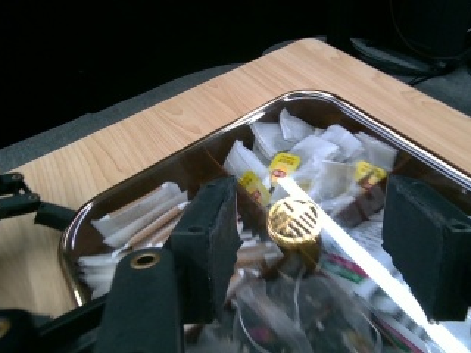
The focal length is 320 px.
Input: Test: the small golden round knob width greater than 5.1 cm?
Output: No.
